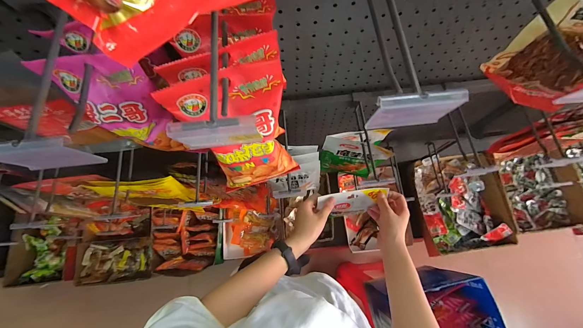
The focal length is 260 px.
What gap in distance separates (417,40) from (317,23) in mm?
183

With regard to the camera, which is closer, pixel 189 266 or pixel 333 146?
pixel 333 146

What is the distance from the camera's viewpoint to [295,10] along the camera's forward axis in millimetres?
352

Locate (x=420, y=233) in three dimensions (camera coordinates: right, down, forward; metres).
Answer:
(0.576, 0.312, 1.154)

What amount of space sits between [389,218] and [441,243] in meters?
0.875

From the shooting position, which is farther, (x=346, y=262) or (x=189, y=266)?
(x=346, y=262)

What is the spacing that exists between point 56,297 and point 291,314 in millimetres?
2119

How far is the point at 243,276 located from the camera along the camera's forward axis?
1.389 feet

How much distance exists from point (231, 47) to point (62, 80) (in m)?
0.187

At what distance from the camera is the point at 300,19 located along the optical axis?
36.9cm

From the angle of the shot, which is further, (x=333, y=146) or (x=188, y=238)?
(x=188, y=238)

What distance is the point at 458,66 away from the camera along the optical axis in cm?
52.4

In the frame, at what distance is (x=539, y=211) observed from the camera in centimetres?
116.8

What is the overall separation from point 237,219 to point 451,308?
83.7 cm

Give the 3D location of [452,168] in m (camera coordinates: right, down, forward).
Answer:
(0.743, 0.022, 1.191)

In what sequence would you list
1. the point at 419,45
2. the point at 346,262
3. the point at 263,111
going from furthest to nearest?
the point at 346,262 > the point at 419,45 > the point at 263,111

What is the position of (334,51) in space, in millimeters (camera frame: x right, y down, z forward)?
(74, -192, 442)

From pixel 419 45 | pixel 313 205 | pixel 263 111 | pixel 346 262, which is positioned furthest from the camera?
pixel 346 262

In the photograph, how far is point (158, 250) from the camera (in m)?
1.088

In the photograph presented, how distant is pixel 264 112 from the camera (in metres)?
0.266

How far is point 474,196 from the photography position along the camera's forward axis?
3.785 ft

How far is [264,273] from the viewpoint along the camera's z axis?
0.434 m

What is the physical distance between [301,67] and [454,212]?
40.82 inches
